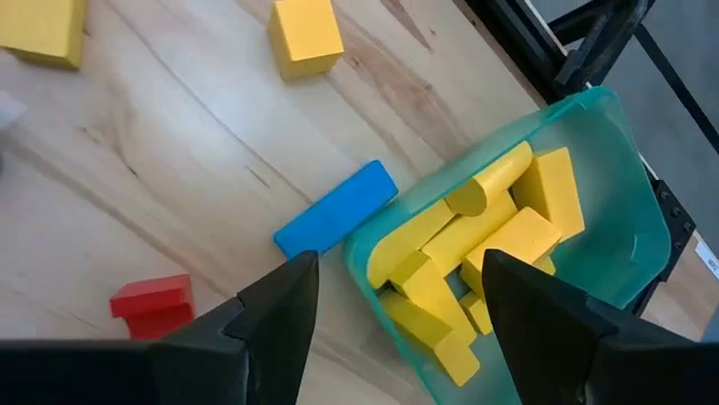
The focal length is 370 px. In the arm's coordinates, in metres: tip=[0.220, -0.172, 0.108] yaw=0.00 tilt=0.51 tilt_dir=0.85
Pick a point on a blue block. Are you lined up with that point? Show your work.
Blue block: at (316, 231)
Going straight down, the gripper lands at: (321, 239)
Gap right in the image ≈ -0.003 m
Gap up in the image ≈ 0.005 m
Image right, in the arm's axes = (cos(yaw), sin(yaw)) = (cos(0.00), sin(0.00)) = (1.000, 0.000)
Image up, in the arm's axes = (-sin(yaw), cos(yaw)) = (0.000, 1.000)
Move = gap right * image right + gap up * image up = -0.003 * (1.000, 0.000) + 0.005 * (0.000, 1.000) = (-0.003, 0.005) m
Target = tip + move = (0.220, -0.172) + (-0.003, 0.005) = (0.217, -0.167) m
Length of the move = sqrt((-0.003)^2 + 0.005^2) = 0.006 m
Lined up (within 0.02 m)? 0.006 < 0.02, so yes
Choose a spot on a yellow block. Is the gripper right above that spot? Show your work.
Yellow block: at (470, 198)
Going straight down, the gripper lands at: (321, 239)
Gap right in the image ≈ 0.083 m
Gap up in the image ≈ 0.023 m
Image right, in the arm's axes = (cos(yaw), sin(yaw)) = (cos(0.00), sin(0.00)) = (1.000, 0.000)
Image up, in the arm's axes = (-sin(yaw), cos(yaw)) = (0.000, 1.000)
Move = gap right * image right + gap up * image up = 0.083 * (1.000, 0.000) + 0.023 * (0.000, 1.000) = (0.083, 0.023) m
Target = tip + move = (0.220, -0.172) + (0.083, 0.023) = (0.303, -0.149) m
Length of the move = sqrt(0.083^2 + 0.023^2) = 0.086 m
Lined up (within 0.02 m)? 0.086 >= 0.02, so no
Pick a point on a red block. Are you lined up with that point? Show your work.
Red block: at (153, 302)
Going straight down, the gripper lands at: (321, 239)
Gap right in the image ≈ -0.082 m
Gap up in the image ≈ -0.025 m
Image right, in the arm's axes = (cos(yaw), sin(yaw)) = (cos(0.00), sin(0.00)) = (1.000, 0.000)
Image up, in the arm's axes = (-sin(yaw), cos(yaw)) = (0.000, 1.000)
Move = gap right * image right + gap up * image up = -0.082 * (1.000, 0.000) + (-0.025) * (0.000, 1.000) = (-0.082, -0.025) m
Target = tip + move = (0.220, -0.172) + (-0.082, -0.025) = (0.138, -0.197) m
Length of the move = sqrt((-0.082)^2 + (-0.025)^2) = 0.086 m
Lined up (within 0.02 m)? 0.086 >= 0.02, so no
